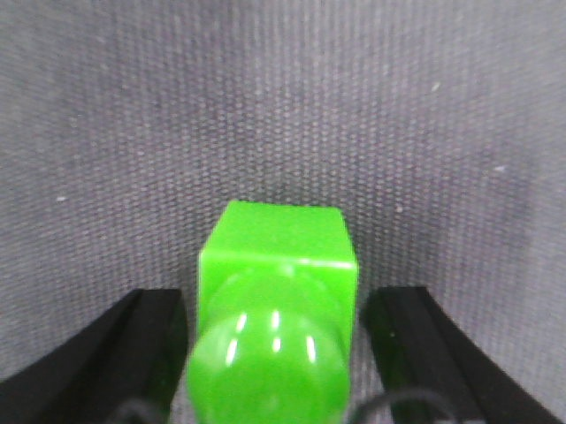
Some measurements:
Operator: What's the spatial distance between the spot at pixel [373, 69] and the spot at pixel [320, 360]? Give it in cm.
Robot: 7.1 centimeters
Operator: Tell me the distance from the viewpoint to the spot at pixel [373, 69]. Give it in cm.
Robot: 11.1 centimeters
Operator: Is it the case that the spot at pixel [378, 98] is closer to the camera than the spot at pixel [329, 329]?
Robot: no
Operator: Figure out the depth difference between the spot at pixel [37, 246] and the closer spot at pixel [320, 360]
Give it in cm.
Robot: 4.5 centimeters
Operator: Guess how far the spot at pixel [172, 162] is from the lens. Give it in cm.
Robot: 11.8 centimeters
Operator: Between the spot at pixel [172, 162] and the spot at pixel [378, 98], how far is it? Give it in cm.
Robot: 5.7 centimeters
